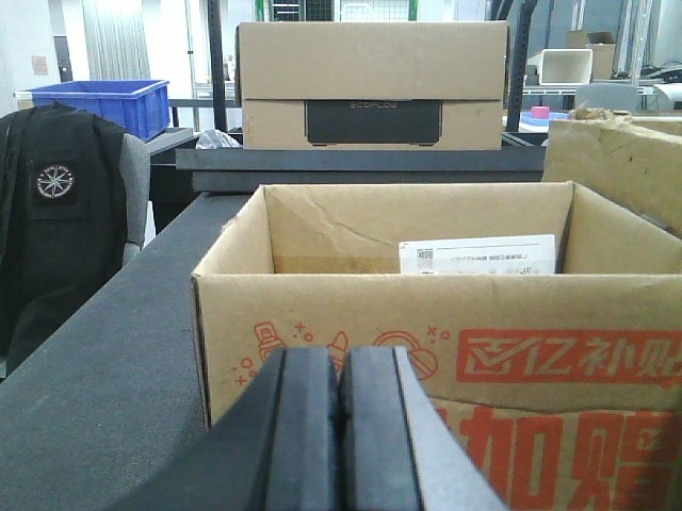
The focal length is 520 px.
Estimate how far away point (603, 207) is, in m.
0.332
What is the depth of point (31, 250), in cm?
110.9
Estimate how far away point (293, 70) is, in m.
0.943
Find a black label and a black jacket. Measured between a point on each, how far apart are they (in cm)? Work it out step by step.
Black label: pixel (373, 125), depth ≈ 96.4 cm
Black jacket: pixel (60, 214), depth ≈ 111.6 cm
Difference in the image plane ≈ 66.7 cm
Depth difference = 111.6 − 96.4 = 15.2 cm
Total distance = √(difference in the image plane² + depth difference²) = √(66.7² + 15.2²) = 68.4 cm
